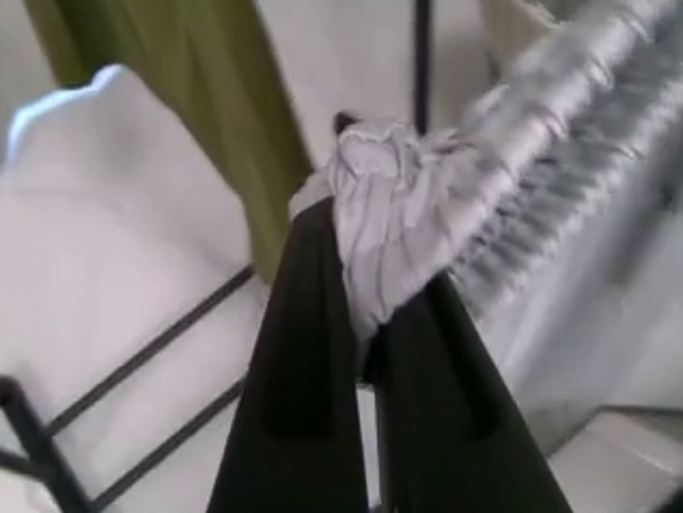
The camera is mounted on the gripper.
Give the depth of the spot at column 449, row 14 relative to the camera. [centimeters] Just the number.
134.9
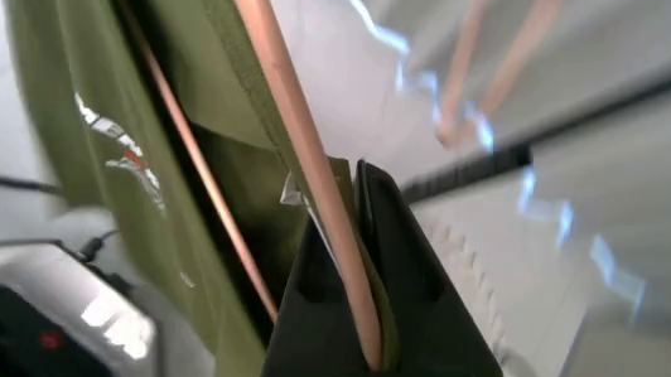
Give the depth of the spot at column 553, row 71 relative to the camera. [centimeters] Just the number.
105.1
